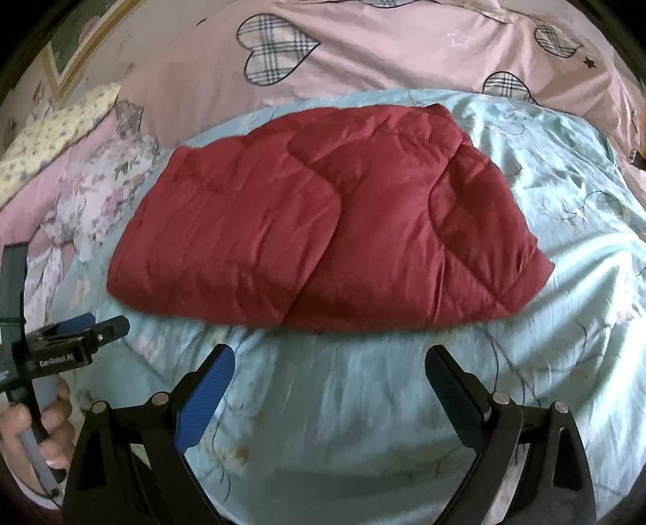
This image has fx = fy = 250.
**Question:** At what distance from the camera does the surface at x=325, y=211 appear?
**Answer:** 0.167 m

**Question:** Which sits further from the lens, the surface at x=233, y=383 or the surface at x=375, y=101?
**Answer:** the surface at x=375, y=101

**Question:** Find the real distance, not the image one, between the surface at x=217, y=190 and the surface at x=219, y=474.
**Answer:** 0.277 m

